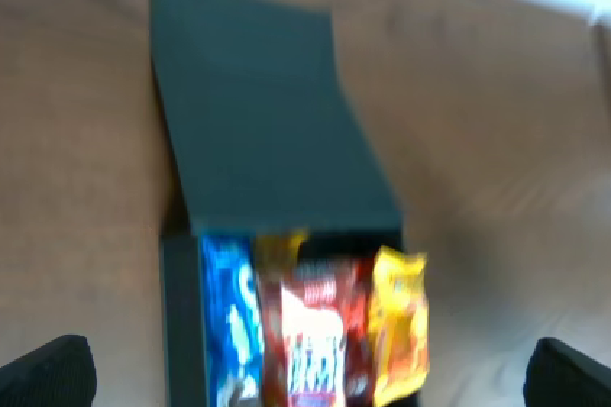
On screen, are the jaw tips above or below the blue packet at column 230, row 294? In the photo, the jaw tips are below the blue packet at column 230, row 294.
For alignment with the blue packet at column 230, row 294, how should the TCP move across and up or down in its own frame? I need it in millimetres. The in-plane displacement from the gripper axis to the blue packet at column 230, row 294 amounts to 52 millimetres left and 133 millimetres down.
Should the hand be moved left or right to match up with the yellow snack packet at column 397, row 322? Easy: right.
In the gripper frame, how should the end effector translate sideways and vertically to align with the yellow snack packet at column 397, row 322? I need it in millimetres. It's 73 millimetres right and 185 millimetres down in the gripper's frame.
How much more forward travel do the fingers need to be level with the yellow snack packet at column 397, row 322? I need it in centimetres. Roughly 22.3 centimetres.
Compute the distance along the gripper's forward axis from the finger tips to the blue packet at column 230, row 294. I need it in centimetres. About 19.1 centimetres.
